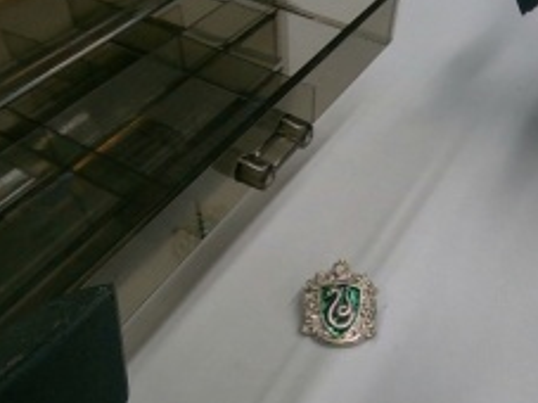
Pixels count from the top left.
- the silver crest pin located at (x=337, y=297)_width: 0.032 m
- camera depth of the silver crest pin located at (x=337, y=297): 0.232 m
